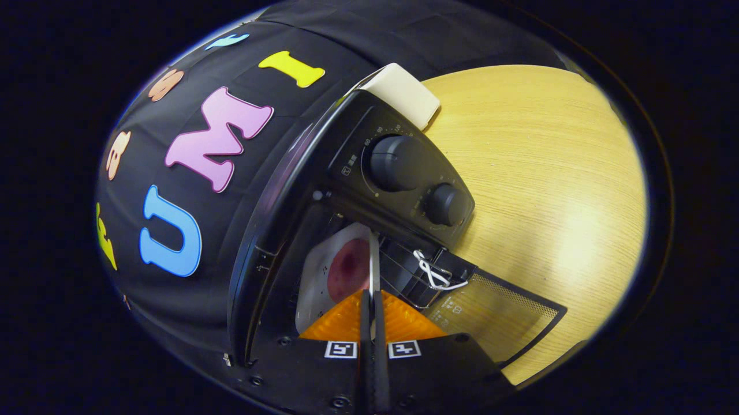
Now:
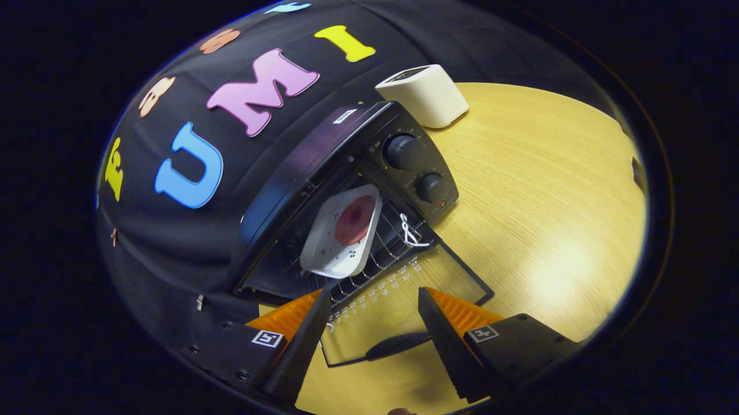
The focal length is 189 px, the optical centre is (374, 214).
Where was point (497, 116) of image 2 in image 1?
[472, 102]
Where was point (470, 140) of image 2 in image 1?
[456, 135]
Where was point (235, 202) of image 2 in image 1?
[226, 264]
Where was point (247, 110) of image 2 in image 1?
[207, 163]
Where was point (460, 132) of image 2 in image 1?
[442, 130]
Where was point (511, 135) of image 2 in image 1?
[498, 116]
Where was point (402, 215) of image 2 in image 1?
[416, 253]
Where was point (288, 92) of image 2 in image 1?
[246, 134]
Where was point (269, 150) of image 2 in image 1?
[243, 203]
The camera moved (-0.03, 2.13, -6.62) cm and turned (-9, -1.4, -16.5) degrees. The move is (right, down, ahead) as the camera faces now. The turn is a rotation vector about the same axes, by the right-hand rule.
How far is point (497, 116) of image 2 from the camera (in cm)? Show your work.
Match in image 1: (472, 102)
Lens distortion: too large to triangulate
Depth: about 28.9 cm
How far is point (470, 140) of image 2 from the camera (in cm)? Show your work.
Match in image 1: (456, 135)
Lens distortion: too large to triangulate
Depth: about 31.4 cm
